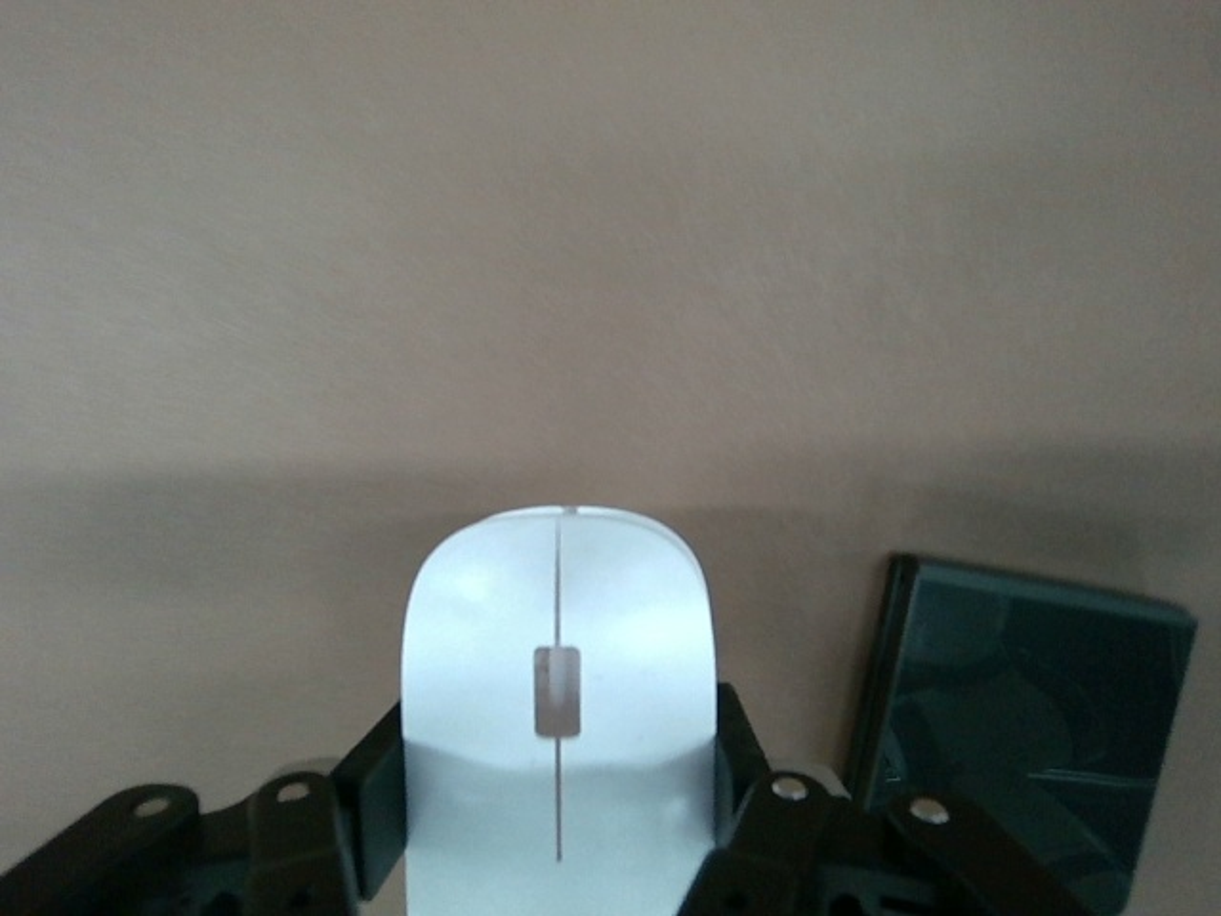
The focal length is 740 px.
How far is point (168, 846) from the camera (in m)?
0.099
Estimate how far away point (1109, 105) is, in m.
0.180
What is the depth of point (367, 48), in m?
0.178
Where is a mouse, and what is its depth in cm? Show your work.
Pixel: (561, 653)
Opposite edges: (403, 710), (714, 710)
Size in pixels = 714 - 403 = 311 px
True size ≈ 5.3 cm
Distance = focal length · true size / size in pixels = 740 · 5.3 / 311 = 12.6 cm
